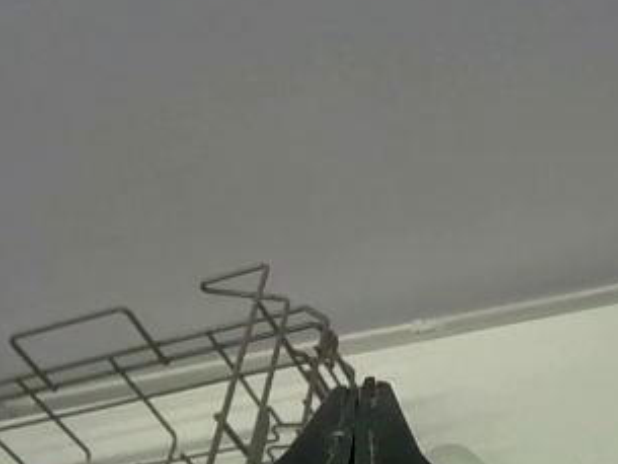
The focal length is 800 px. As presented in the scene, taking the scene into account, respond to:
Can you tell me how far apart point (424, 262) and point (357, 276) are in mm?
74

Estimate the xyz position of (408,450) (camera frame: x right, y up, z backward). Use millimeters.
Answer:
(13, -29, -103)

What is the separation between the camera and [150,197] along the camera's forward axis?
0.822 metres

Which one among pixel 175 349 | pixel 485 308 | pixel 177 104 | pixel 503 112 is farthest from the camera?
pixel 175 349

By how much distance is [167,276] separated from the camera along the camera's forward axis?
889 millimetres

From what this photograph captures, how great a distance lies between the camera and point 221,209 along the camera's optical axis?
81.3 centimetres

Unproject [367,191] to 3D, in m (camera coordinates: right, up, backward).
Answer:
(0.056, 0.037, -0.763)

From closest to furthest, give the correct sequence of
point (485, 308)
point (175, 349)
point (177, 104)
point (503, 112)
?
point (503, 112), point (177, 104), point (485, 308), point (175, 349)

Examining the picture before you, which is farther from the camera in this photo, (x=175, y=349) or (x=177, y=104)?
(x=175, y=349)

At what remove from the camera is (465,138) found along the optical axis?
0.706 meters

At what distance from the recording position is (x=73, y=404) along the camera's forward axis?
97.8cm

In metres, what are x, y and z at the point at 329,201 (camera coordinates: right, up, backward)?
(0.021, 0.028, -0.781)

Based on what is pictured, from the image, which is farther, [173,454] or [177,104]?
[173,454]

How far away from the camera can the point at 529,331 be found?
0.763 meters

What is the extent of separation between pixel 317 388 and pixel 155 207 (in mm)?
299

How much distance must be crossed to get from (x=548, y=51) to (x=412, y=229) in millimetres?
222

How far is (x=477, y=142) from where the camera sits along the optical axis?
70.6cm

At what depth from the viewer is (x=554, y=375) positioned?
70.7 cm

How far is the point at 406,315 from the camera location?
2.819 ft

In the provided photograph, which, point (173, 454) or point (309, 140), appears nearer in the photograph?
point (309, 140)

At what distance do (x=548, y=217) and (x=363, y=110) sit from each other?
202 millimetres

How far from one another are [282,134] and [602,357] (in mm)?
354

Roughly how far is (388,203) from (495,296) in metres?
0.158
